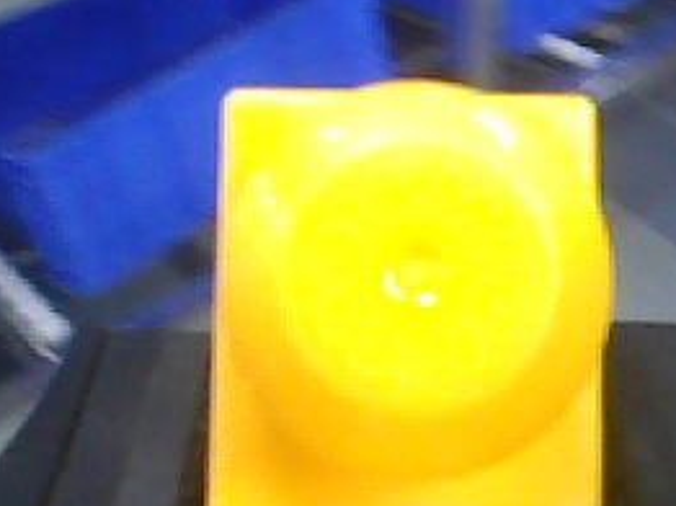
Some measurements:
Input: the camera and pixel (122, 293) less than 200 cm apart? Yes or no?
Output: yes
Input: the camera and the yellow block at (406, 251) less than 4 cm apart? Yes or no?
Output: no
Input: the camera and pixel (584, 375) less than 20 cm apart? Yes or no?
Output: yes
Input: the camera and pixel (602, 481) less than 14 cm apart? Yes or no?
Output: yes
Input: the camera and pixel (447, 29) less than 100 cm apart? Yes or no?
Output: no
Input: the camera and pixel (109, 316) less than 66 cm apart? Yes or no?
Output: no
